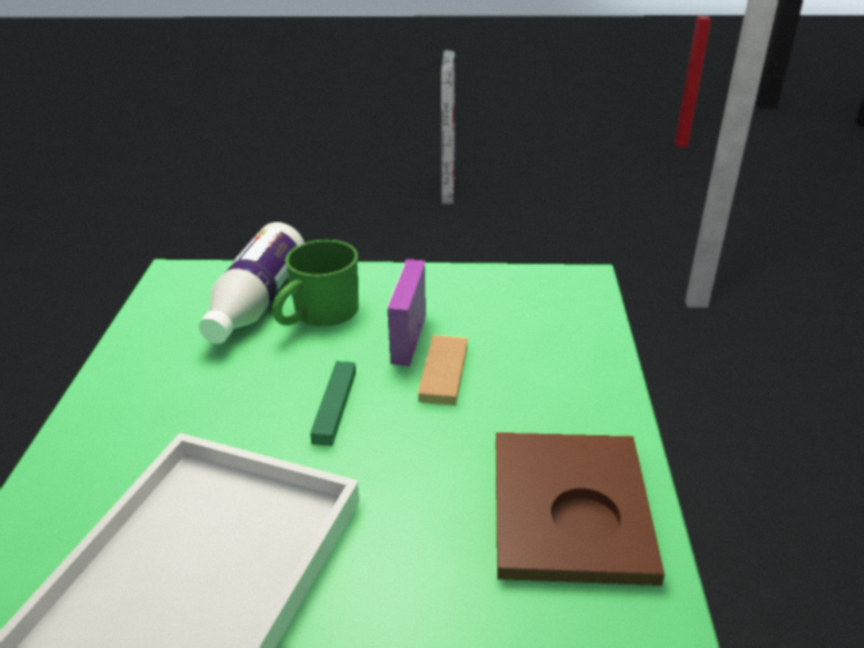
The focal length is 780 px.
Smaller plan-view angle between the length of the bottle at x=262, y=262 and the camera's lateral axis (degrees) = 76°
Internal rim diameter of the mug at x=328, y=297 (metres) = 0.069 m
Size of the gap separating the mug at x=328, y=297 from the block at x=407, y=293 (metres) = 0.051 m
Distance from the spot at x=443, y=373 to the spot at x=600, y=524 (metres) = 0.208 m
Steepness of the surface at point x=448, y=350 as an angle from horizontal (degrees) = 0°
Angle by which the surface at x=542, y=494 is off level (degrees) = 0°
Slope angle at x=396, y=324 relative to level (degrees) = 90°
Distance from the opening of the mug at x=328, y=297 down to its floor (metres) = 0.059 m
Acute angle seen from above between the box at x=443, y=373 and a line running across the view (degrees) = 81°
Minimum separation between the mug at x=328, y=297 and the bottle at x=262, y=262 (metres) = 0.014 m
